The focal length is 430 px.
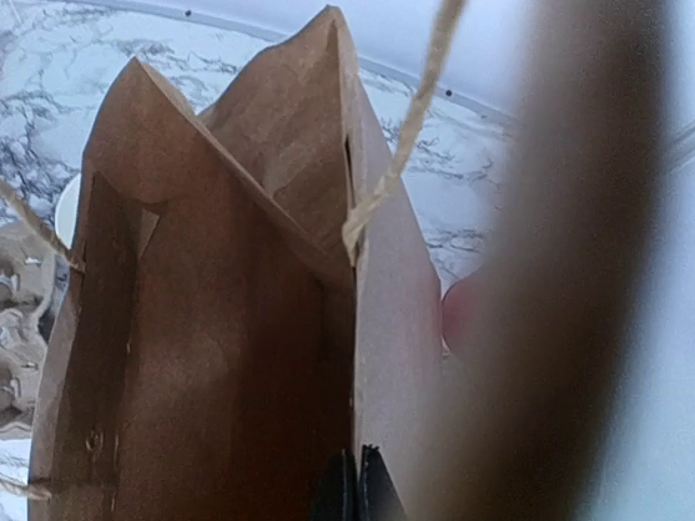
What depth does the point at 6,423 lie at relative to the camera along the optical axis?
0.30 m

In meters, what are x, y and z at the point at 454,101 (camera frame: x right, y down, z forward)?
(0.151, -0.223, 0.565)

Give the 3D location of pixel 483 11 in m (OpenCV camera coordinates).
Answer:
(0.165, -0.302, 0.446)

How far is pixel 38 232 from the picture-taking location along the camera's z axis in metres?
0.36

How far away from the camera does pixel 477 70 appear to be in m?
0.54

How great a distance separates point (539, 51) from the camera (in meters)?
0.47

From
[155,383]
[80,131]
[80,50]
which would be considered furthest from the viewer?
[80,50]

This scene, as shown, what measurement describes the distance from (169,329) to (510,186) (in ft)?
1.60

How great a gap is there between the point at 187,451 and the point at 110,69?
0.54 m

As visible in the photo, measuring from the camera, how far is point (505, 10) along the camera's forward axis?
17.09 inches

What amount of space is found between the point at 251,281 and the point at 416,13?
18.27 inches

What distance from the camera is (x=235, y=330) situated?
0.524ft

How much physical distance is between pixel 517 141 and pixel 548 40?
153 mm

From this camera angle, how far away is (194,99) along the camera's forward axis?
0.49 meters

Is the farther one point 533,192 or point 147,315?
point 533,192

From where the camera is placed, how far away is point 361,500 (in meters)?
0.07

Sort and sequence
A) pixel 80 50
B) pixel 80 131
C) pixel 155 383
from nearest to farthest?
pixel 155 383 < pixel 80 131 < pixel 80 50

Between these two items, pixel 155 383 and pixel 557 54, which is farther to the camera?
pixel 557 54

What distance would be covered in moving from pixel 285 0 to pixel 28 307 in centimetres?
49.1

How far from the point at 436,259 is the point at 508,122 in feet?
0.84

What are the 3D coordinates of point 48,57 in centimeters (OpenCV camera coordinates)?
(-43.5, -29.1, 47.1)

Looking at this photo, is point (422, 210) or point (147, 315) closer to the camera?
point (147, 315)

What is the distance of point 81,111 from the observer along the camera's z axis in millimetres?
454
